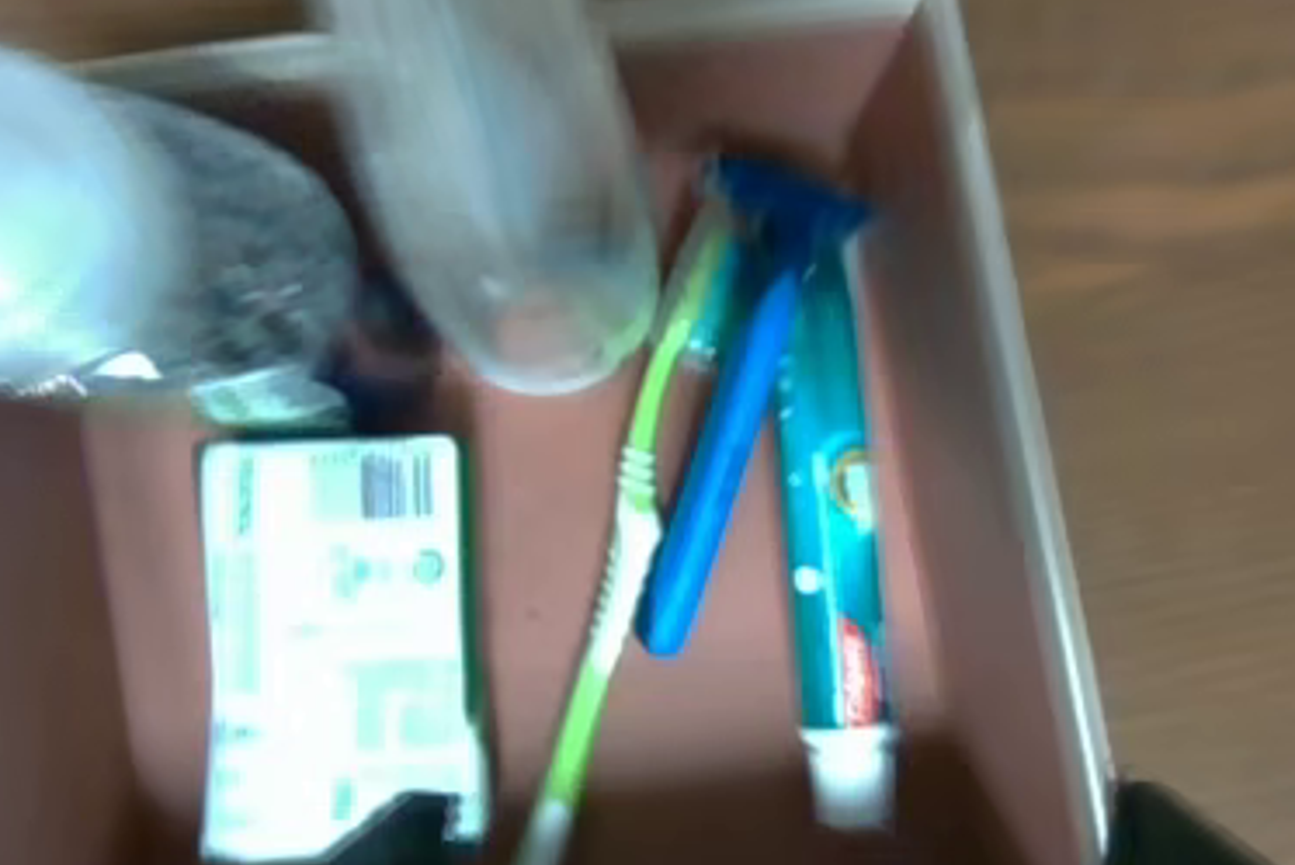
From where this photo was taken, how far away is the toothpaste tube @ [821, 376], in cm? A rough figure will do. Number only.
26
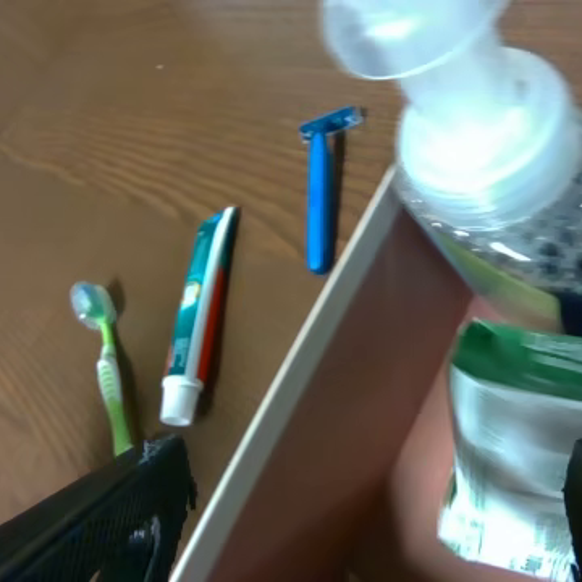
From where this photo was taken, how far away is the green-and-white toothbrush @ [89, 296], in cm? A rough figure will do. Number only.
36
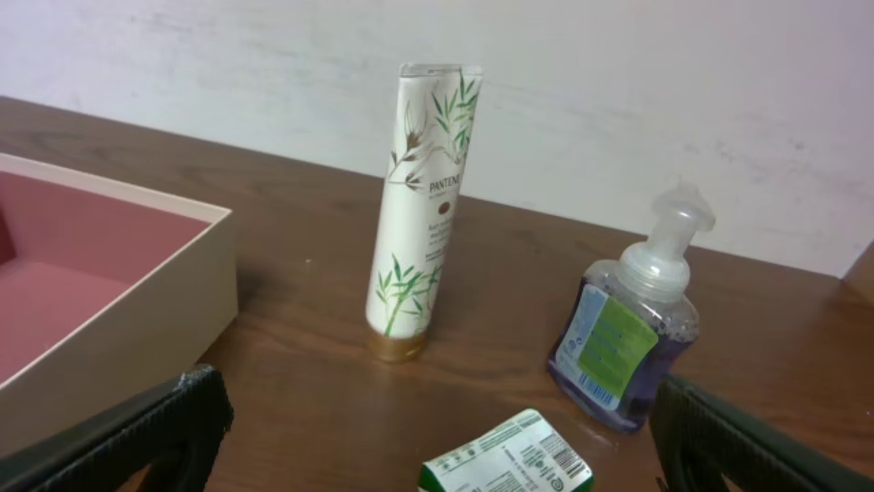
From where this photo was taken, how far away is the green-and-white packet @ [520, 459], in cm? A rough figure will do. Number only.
25
